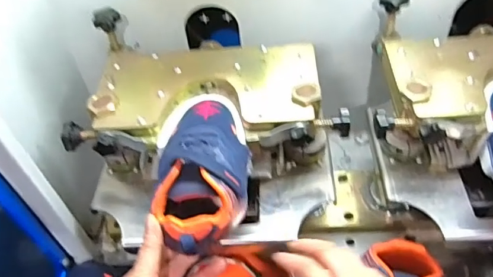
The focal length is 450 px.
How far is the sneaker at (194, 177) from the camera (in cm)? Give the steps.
Edges: (218, 101), (188, 254)
Actual size across the line of sight ≈ 17.5 cm
Apparent size = √((218 − 188)² + (254 − 101)²) = 156 px
Distance = focal length × actual size / apparent size = 450 × 17.5 / 156 = 50.5 cm
